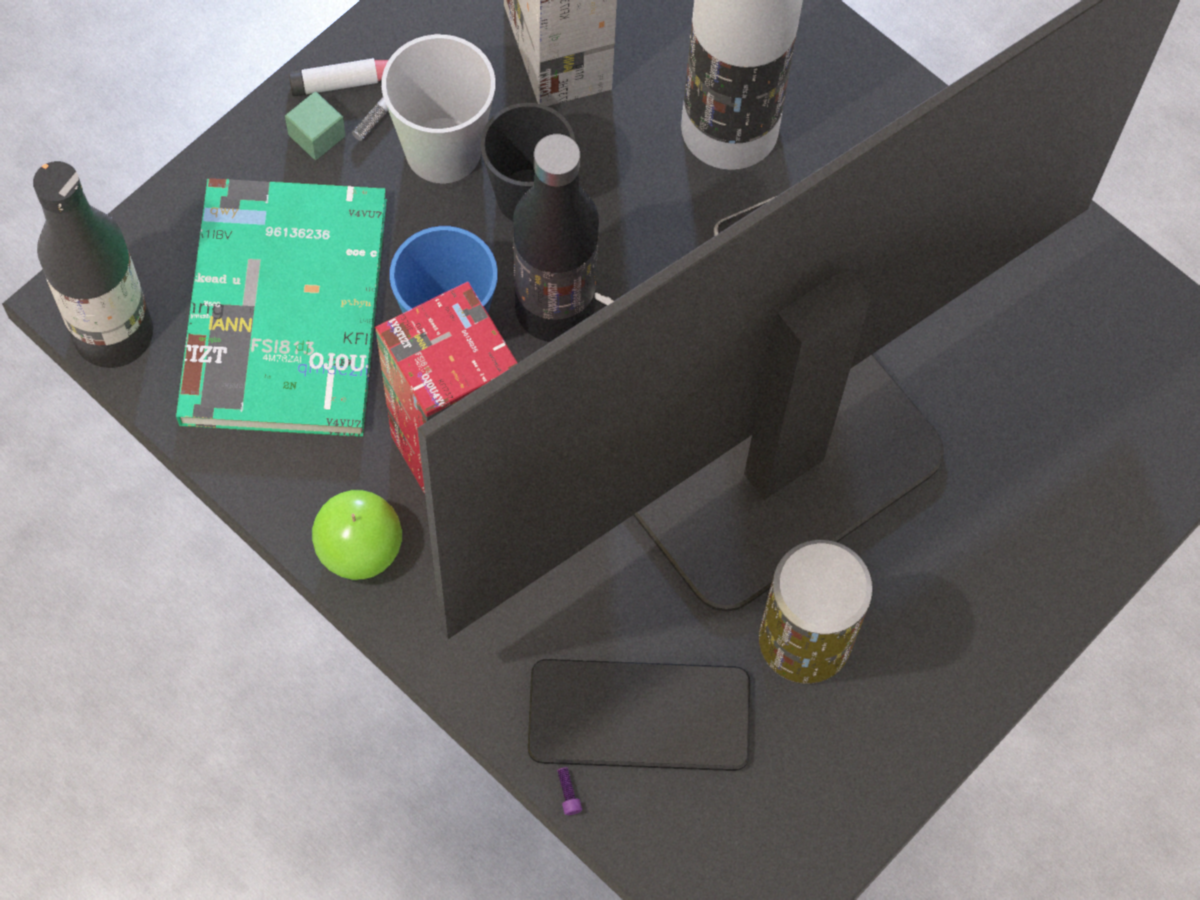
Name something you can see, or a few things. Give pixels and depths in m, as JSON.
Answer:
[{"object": "bolt", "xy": [568, 793], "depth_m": 1.667}, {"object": "can", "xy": [814, 611], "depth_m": 1.603}]

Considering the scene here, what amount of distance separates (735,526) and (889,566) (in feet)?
0.377

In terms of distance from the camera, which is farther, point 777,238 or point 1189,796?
point 1189,796

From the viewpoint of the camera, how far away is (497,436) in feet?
4.522

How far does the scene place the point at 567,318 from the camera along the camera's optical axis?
177.3 centimetres

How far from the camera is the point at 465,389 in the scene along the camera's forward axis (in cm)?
158.6

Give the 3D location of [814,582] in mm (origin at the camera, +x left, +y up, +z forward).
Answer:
(-143, -88, 1610)

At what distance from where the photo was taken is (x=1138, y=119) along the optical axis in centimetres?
291.6

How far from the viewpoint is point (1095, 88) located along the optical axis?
5.098ft

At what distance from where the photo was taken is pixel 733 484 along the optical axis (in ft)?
5.764

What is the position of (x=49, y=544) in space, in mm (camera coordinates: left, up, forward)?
(609, -105, 2676)

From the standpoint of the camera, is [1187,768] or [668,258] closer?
[668,258]

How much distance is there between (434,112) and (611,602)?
1.368 ft

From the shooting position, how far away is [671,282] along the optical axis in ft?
4.445

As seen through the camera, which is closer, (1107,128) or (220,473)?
(1107,128)

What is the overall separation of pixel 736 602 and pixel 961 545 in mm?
172

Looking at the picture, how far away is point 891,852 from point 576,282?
1.496 feet

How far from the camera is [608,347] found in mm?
1375
